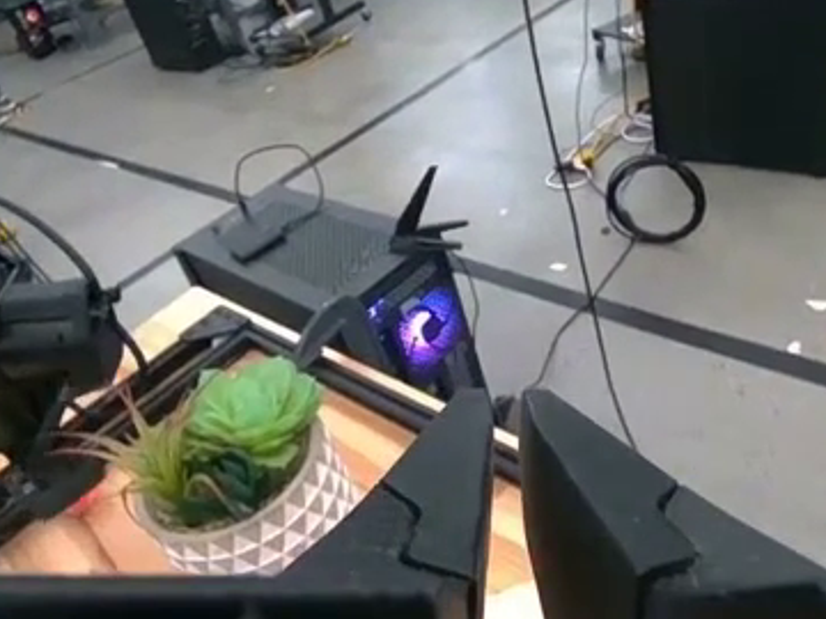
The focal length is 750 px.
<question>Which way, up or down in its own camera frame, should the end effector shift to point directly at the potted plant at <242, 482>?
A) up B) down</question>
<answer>B</answer>
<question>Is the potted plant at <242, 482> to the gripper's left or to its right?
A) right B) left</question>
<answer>B</answer>
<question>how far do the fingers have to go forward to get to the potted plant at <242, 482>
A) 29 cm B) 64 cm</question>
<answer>A</answer>
